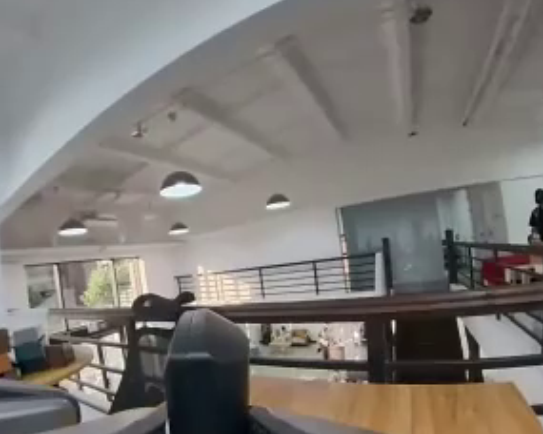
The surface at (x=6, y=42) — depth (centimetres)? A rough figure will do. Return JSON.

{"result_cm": 219}

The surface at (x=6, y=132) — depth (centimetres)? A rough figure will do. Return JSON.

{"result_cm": 274}

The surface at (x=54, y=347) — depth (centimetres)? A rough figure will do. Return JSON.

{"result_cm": 126}

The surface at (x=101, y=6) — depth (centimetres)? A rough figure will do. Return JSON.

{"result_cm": 191}

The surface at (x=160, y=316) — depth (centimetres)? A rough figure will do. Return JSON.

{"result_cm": 124}

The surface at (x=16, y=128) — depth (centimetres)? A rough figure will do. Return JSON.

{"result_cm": 256}

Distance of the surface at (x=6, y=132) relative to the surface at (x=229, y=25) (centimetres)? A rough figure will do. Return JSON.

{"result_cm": 345}

